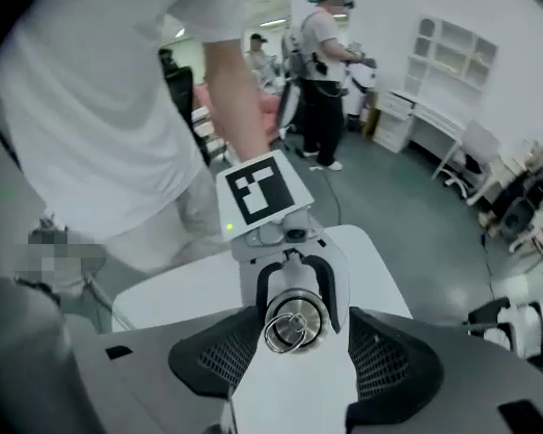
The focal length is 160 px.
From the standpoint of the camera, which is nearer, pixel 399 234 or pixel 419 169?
pixel 399 234

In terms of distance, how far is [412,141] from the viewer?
1.782 meters

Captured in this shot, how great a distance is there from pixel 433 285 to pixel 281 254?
147.2 centimetres

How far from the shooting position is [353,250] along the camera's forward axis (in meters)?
0.267

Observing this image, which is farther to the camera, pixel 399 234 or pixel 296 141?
pixel 296 141

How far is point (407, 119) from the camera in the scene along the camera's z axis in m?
1.383

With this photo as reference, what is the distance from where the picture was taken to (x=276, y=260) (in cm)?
15.9

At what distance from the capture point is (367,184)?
1.463 meters

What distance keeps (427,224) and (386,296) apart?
5.104 ft

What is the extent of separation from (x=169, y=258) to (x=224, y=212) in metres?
0.335

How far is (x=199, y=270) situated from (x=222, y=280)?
0.055 metres

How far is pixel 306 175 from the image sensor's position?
163.9 cm

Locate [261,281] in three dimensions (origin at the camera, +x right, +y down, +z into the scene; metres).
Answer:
(-0.013, 0.070, 0.162)

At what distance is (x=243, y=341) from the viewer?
73 millimetres

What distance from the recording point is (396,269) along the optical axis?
0.923 metres

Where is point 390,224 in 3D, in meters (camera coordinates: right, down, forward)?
(1.054, 0.049, 1.148)

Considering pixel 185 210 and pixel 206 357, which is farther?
pixel 185 210

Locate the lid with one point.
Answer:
(294, 326)
